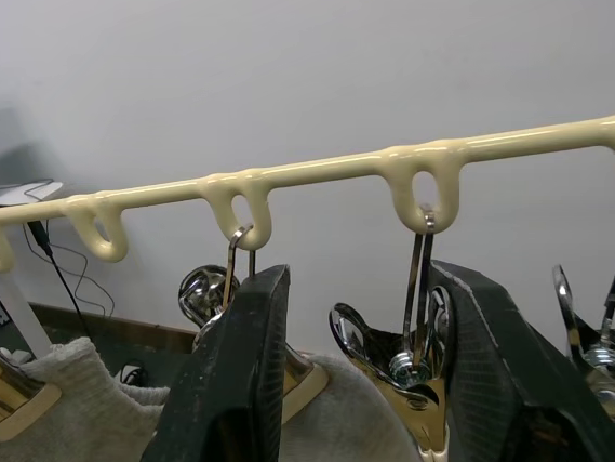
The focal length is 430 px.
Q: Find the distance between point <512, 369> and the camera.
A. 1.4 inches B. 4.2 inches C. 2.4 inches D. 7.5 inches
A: C.
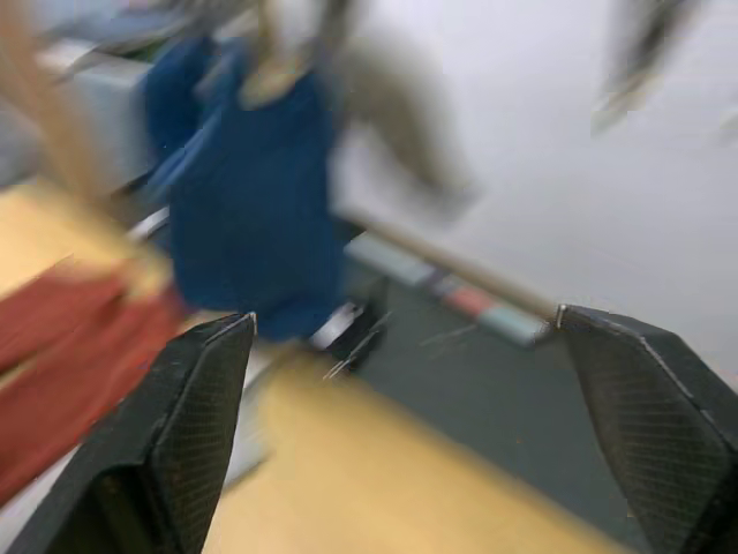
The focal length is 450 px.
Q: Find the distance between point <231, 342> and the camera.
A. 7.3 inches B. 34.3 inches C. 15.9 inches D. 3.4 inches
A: D.
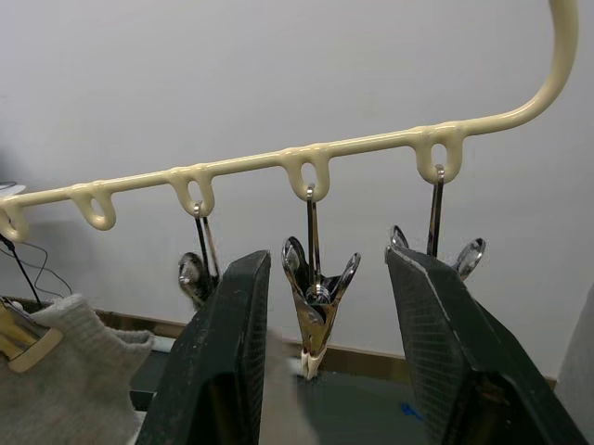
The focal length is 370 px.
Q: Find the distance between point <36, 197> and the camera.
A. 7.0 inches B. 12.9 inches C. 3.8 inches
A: A.
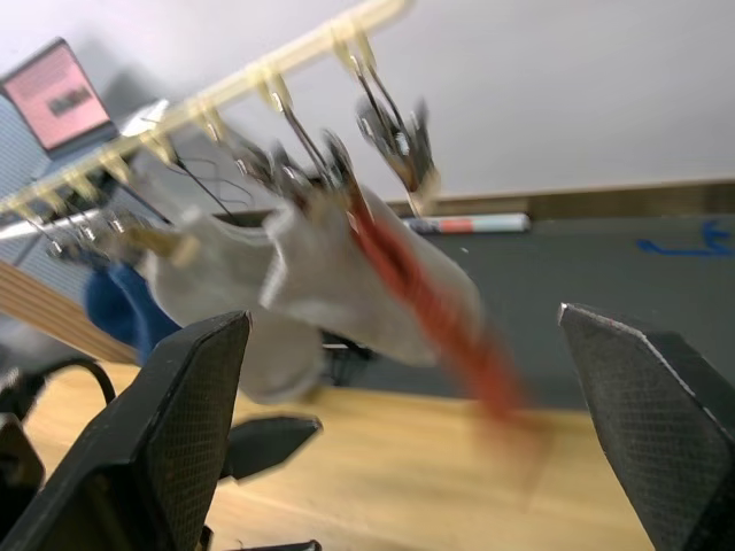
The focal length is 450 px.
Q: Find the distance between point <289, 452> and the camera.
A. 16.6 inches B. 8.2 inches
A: B.
